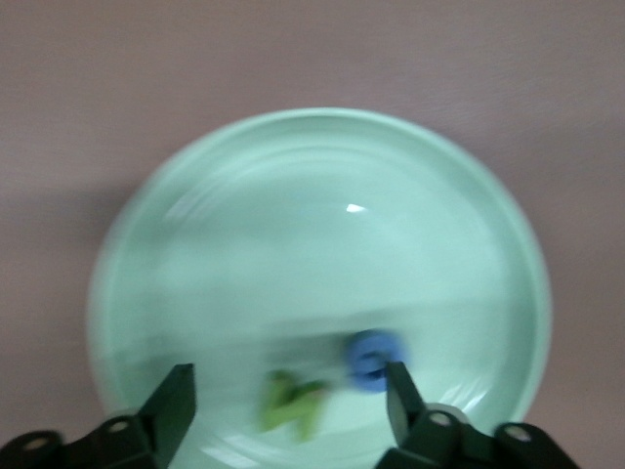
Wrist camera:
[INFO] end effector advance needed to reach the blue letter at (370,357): 2 cm
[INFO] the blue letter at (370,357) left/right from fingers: right 4 cm
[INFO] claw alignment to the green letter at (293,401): right 0 cm, down 3 cm
